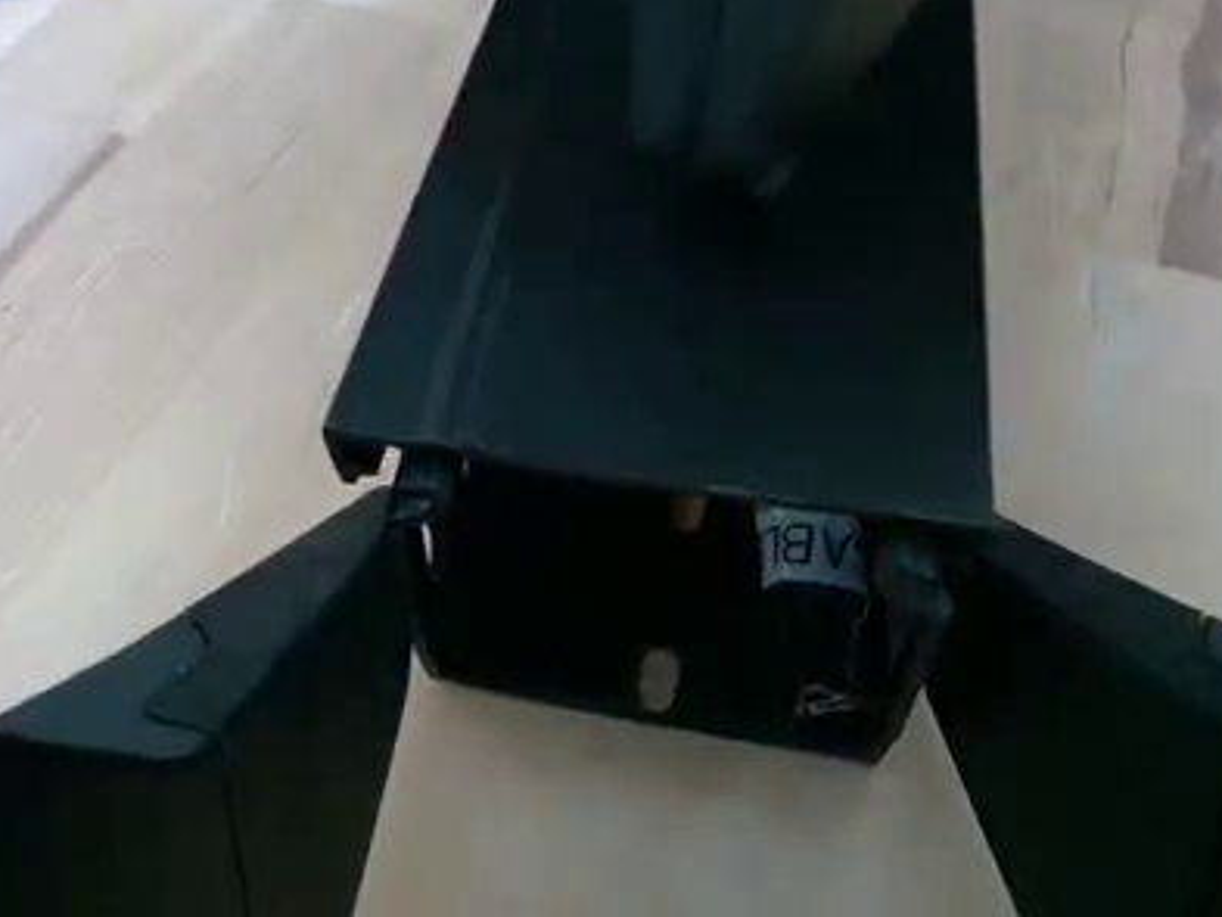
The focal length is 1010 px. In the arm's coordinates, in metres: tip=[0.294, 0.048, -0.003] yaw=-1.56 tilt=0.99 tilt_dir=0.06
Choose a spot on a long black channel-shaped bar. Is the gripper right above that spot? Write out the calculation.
Long black channel-shaped bar: pixel (698, 331)
Where the gripper would land: (670, 541)
Gap right in the picture ≈ 0.003 m
Gap up in the picture ≈ 0.007 m
Picture right, in the arm's axes = (cos(yaw), sin(yaw)) = (cos(-1.56), sin(-1.56)) = (0.011, -1.000)
Picture up, in the arm's axes = (-sin(yaw), cos(yaw)) = (1.000, 0.011)
Move = gap right × picture right + gap up × picture up = 0.003 × (0.011, -1.000) + 0.007 × (1.000, 0.011) = (0.007, -0.003) m
Goal = tip + move = (0.294, 0.048) + (0.007, -0.003) = (0.301, 0.045) m
Distance to move = √(0.007² + (-0.003)²) = 0.008 m
Lined up (within 0.02 m)? 0.008 < 0.02, so yes
